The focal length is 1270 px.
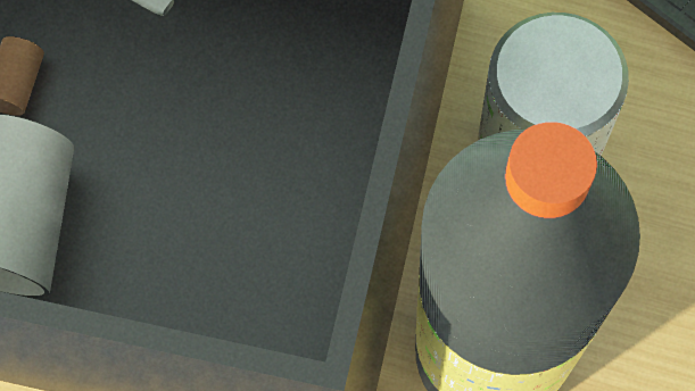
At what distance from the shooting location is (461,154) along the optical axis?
51.7 cm

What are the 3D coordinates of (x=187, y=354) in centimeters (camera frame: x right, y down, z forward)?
(-6.4, 6.4, 51.1)

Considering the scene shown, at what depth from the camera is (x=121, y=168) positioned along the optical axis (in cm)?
77.1

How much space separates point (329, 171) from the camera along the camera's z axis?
0.77 m

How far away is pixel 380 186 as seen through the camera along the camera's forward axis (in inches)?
20.88

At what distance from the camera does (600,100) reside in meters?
0.66

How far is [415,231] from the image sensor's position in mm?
754

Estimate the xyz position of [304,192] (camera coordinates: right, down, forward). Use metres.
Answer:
(-0.026, -0.002, 0.761)

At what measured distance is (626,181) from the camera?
2.489 ft

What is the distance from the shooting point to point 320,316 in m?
0.74

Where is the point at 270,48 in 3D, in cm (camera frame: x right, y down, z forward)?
(-4.8, -9.2, 79.3)

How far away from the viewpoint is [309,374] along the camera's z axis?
50.6 centimetres
